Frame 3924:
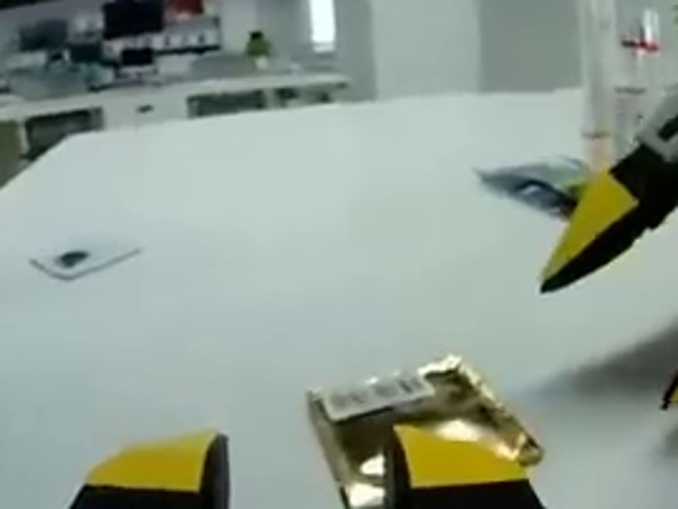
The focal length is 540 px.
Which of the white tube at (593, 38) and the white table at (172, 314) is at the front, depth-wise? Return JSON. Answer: {"value": "white table"}
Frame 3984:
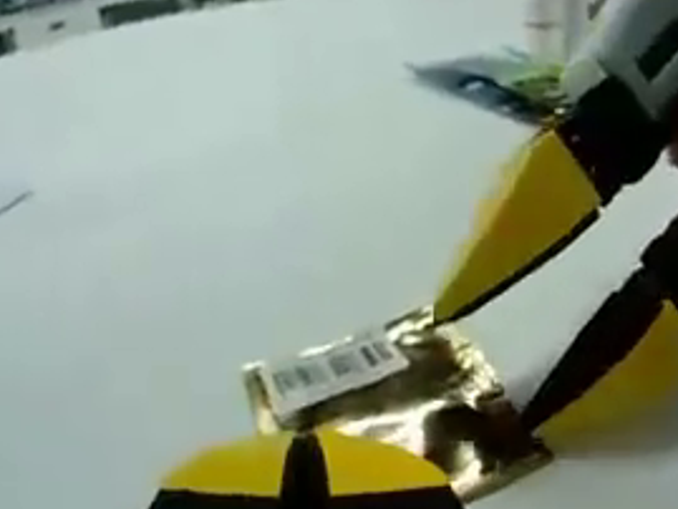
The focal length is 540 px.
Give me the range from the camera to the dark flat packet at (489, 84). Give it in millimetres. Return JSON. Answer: {"value_mm": 367}
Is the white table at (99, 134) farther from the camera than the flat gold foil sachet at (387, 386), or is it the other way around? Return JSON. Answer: {"value": "white table"}
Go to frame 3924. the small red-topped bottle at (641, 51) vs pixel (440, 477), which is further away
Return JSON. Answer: {"value": "small red-topped bottle at (641, 51)"}
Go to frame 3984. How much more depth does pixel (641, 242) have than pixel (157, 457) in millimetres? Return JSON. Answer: {"value_mm": 67}
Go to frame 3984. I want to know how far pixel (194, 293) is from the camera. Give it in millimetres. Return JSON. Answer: {"value_mm": 189}
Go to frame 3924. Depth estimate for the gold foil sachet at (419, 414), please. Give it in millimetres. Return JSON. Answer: {"value_mm": 181}
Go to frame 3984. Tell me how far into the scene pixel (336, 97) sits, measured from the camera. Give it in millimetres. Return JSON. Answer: {"value_mm": 383}
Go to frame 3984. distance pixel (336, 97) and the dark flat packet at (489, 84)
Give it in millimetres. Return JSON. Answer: {"value_mm": 115}
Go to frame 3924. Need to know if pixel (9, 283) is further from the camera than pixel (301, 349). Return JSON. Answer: {"value": true}
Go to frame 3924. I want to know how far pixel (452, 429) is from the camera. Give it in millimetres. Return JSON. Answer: {"value_mm": 172}
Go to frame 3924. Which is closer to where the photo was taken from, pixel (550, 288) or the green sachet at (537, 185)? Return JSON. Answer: {"value": "pixel (550, 288)"}
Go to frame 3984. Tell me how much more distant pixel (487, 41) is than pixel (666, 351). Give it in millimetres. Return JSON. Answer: {"value_mm": 422}
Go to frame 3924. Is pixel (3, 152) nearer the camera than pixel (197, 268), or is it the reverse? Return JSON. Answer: {"value": "pixel (197, 268)"}
